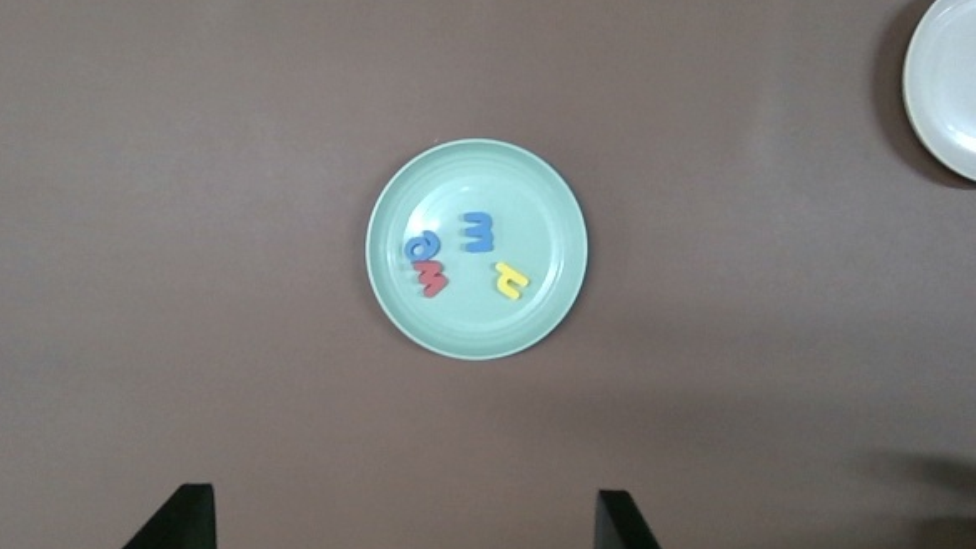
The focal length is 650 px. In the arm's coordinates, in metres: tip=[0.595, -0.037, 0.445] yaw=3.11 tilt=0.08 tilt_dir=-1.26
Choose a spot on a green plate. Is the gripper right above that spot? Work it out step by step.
Green plate: at (472, 307)
Going straight down, the gripper lands at: (450, 337)
Gap right in the image ≈ 0.022 m
Gap up in the image ≈ 0.027 m
Image right, in the arm's axes = (cos(yaw), sin(yaw)) = (cos(3.11), sin(3.11)) = (-1.000, 0.032)
Image up, in the arm's axes = (-sin(yaw), cos(yaw)) = (-0.032, -1.000)
Move = gap right × image right + gap up × image up = 0.022 × (-1.000, 0.032) + 0.027 × (-0.032, -1.000) = (-0.023, -0.026) m
Goal = tip + move = (0.595, -0.037) + (-0.023, -0.026) = (0.572, -0.063) m
Length of the move = √((-0.023)² + (-0.026)²) = 0.035 m
Lined up (within 0.02 m)? 0.035 ≥ 0.02, so no
